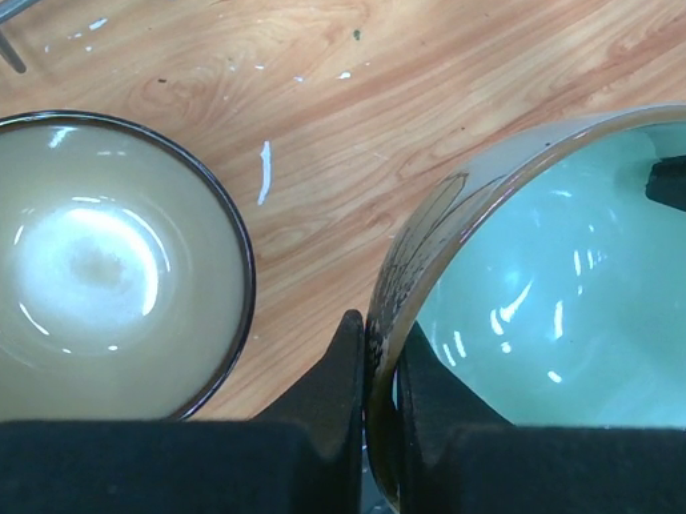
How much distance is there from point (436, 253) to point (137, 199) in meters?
0.151

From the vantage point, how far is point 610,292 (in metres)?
0.165

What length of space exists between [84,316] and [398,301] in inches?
6.75

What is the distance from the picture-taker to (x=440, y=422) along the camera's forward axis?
0.080 metres

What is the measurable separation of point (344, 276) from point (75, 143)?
157mm

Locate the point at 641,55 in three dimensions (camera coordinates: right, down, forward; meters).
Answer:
(0.204, -0.138, 0.376)

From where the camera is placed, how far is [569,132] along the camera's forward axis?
0.110m

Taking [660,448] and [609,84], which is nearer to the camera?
[660,448]

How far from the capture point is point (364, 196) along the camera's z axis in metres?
0.319

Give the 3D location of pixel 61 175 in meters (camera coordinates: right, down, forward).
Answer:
(-0.097, -0.028, 0.206)

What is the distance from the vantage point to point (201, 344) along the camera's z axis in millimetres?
212

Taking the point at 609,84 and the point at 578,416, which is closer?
the point at 578,416

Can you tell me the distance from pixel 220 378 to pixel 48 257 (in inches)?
3.43

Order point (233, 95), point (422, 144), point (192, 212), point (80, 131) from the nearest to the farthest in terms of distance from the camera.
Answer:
point (80, 131) → point (192, 212) → point (233, 95) → point (422, 144)

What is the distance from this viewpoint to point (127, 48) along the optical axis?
0.953 feet

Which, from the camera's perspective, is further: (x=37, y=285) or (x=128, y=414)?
(x=37, y=285)

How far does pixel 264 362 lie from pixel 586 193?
19.6cm

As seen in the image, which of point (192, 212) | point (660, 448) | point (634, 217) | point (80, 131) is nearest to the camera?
point (660, 448)

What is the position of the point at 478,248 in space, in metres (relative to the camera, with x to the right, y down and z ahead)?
(0.038, -0.002, 0.159)

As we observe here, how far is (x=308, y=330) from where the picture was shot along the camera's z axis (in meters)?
0.307

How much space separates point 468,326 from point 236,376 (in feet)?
0.544

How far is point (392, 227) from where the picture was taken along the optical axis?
32.2cm

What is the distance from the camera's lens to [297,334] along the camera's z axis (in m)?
0.306
